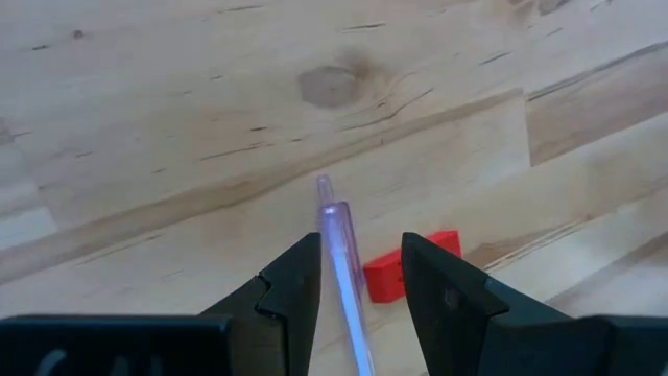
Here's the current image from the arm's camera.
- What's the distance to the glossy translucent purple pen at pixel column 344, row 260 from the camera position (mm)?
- 145 mm
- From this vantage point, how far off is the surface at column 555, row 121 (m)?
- 0.183 m
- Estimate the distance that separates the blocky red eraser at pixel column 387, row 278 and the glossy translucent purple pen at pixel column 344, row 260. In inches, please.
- 1.0 in
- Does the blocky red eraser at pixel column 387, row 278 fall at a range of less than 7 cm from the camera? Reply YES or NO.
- NO
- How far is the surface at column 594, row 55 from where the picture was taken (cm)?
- 18.5 cm
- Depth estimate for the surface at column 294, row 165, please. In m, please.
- 0.136 m
